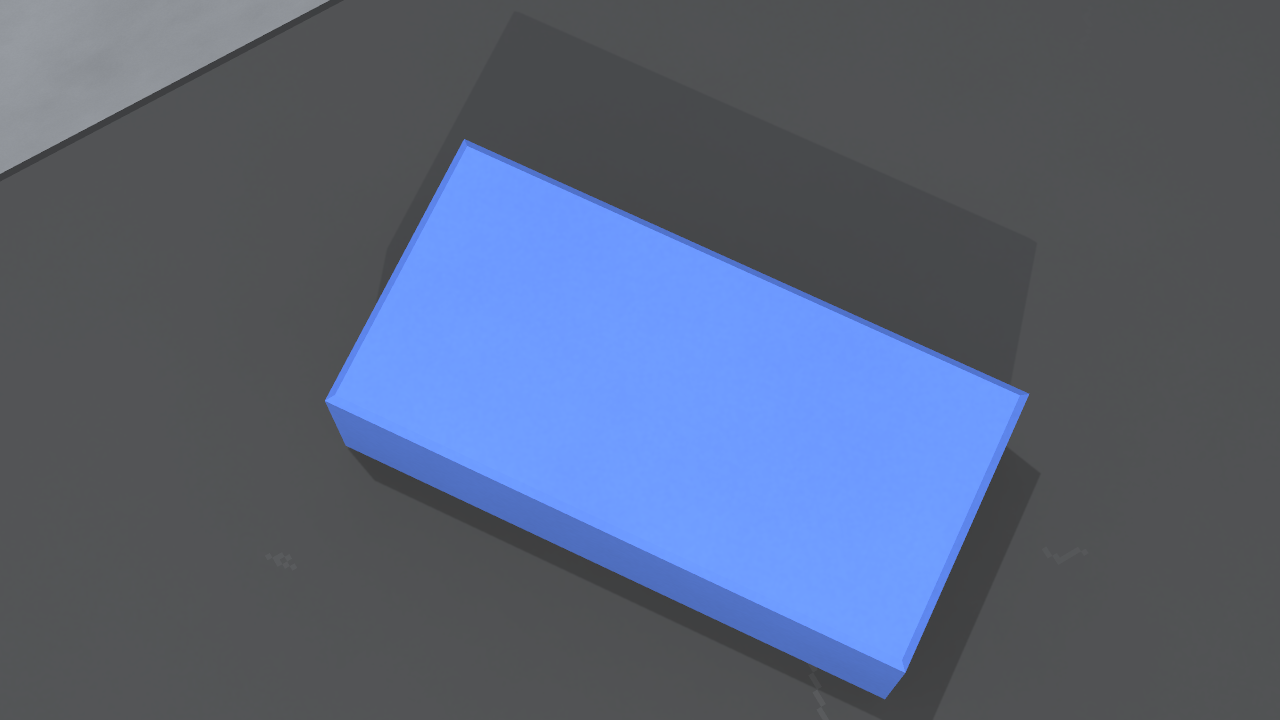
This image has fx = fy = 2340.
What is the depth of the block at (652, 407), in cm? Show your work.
True size ≈ 8.0 cm
Endpoints: (386, 287), (960, 547)
Apparent size = √((960 - 386)² + (547 - 287)²) = 630 px
Depth = focal length × true size / apparent size = 2340 × 8.0 / 630 = 29.7 cm
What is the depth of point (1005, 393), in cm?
29.7
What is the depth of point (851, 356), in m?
0.299
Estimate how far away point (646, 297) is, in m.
0.301
